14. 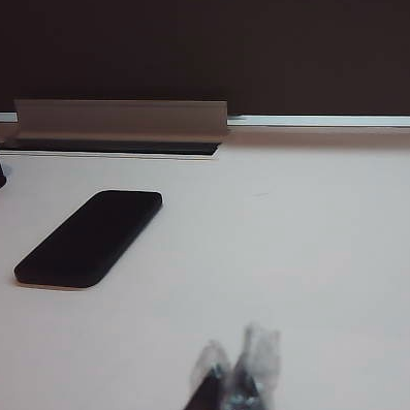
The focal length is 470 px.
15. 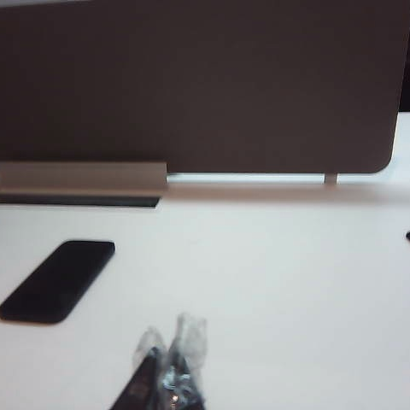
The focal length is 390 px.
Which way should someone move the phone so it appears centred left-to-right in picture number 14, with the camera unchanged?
Right.
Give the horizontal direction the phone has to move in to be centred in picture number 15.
Right.
